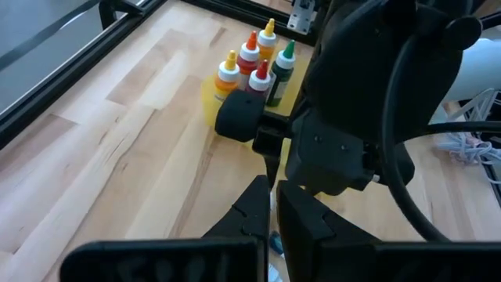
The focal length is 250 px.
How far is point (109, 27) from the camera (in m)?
0.460
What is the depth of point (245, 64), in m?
0.378
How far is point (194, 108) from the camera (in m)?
0.409
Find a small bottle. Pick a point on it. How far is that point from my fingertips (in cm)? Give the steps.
Where the fingertips would meet: pixel (276, 187), depth ≈ 11.0 cm
Small bottle: pixel (228, 73), depth ≈ 33.0 cm
Ahead = object depth - fingertip depth = 33.0 - 11.0 = 22.0 cm
Right of the fingertips ≈ -4.1 cm
Down from the fingertips ≈ -11.0 cm
Total distance = sqrt(ahead^2 + right^2 + down^2) = sqrt(22.0^2 + (-4.1)^2 + (-11.0)^2) = 24.9 cm
